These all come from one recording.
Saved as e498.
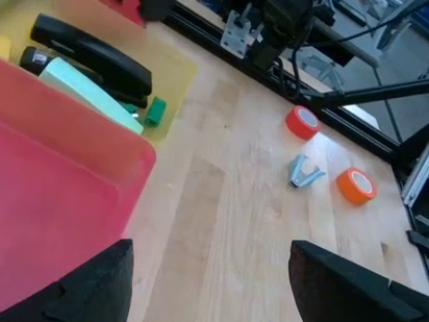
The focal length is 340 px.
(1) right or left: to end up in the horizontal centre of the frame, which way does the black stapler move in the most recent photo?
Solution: right
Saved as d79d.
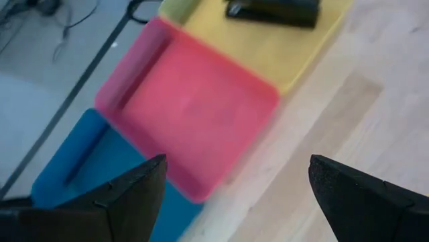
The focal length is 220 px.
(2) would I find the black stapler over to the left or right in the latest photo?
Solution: right
